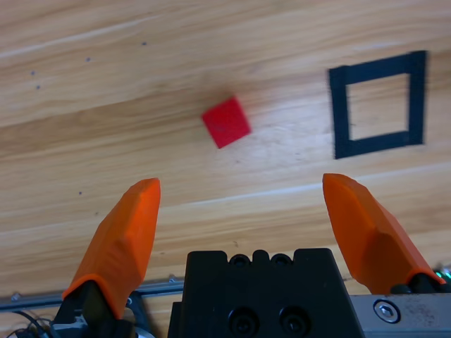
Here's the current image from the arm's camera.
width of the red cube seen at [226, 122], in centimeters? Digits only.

4

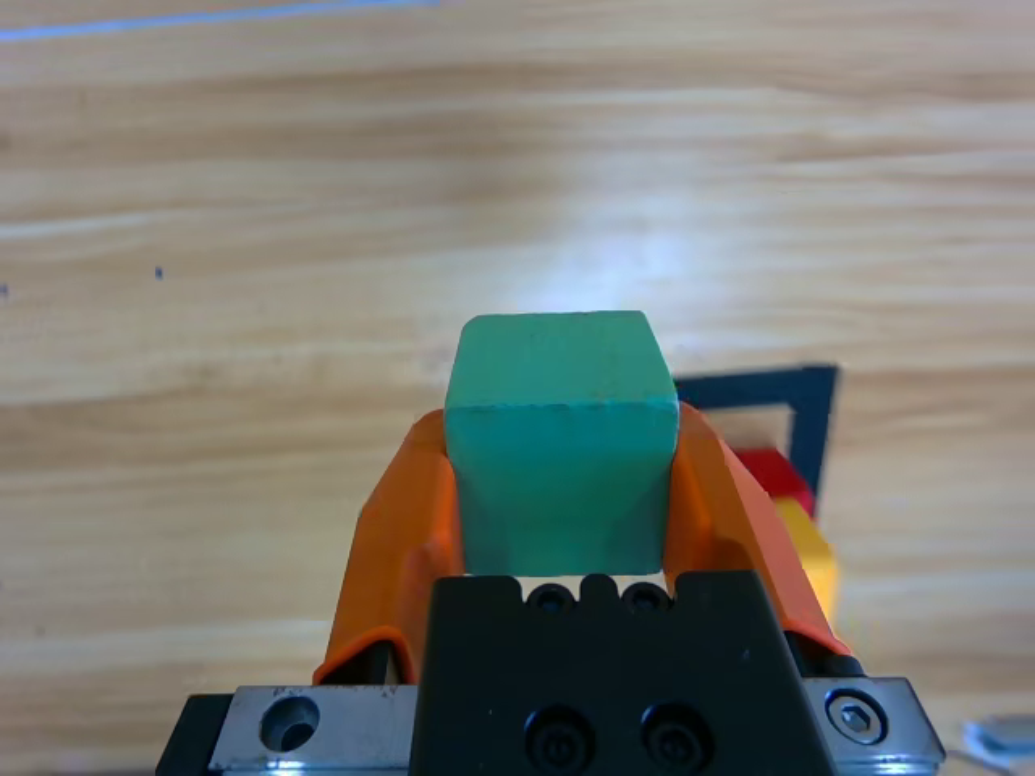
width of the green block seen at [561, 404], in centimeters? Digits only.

4

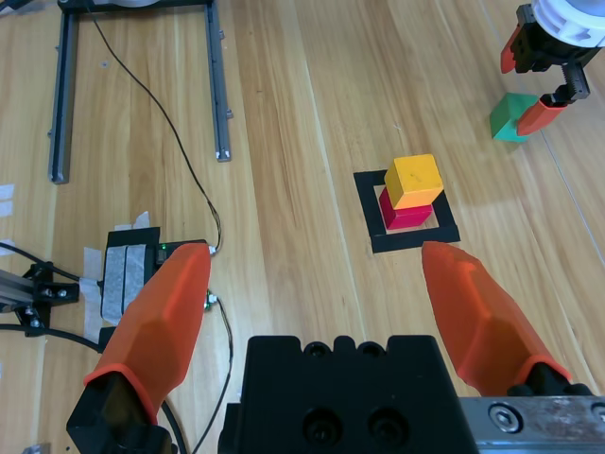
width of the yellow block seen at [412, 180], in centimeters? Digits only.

5

